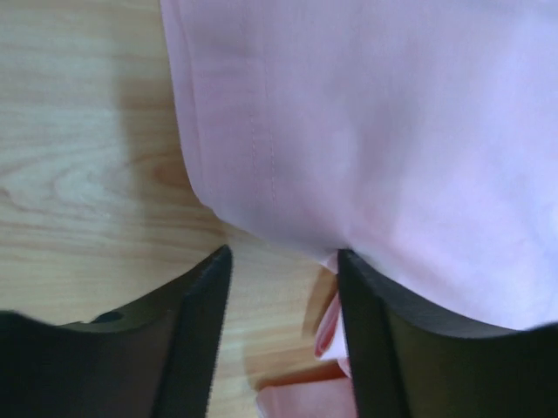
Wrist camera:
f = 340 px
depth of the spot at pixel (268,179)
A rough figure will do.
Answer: 13 centimeters
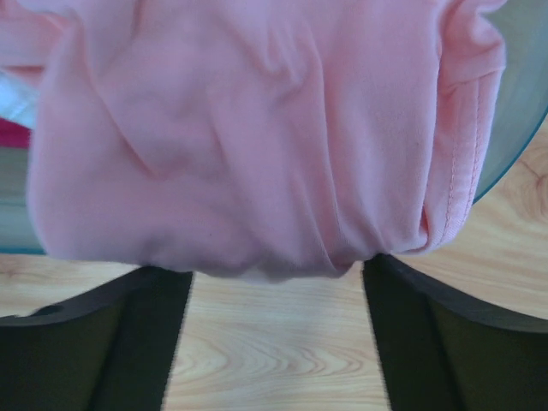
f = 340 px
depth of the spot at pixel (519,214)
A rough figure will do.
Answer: 24 centimeters
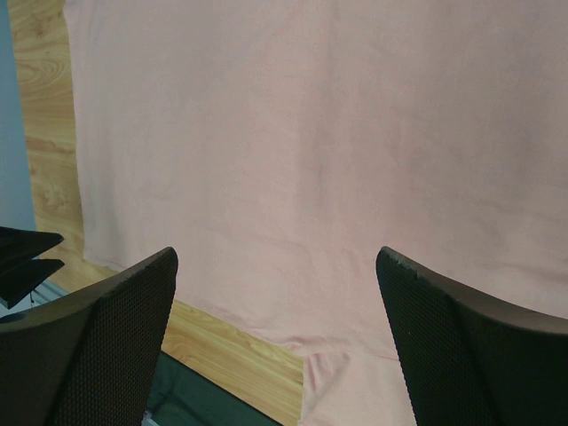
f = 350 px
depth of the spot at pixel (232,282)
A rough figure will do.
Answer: 35 centimeters
